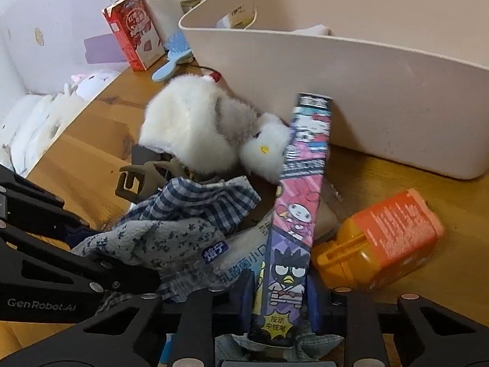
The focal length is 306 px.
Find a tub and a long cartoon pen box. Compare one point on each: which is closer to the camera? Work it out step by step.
Tub: pixel (364, 90), depth ≈ 17.6 cm
Long cartoon pen box: pixel (298, 213), depth ≈ 13.7 cm
Depths: 13.7 < 17.6
Answer: long cartoon pen box
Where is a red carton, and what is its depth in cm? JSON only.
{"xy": [134, 32], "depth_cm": 37.2}
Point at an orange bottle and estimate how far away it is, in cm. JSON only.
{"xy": [385, 241], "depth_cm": 15.6}
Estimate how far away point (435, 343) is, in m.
0.060
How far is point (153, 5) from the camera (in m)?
0.368
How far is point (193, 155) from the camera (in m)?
0.208
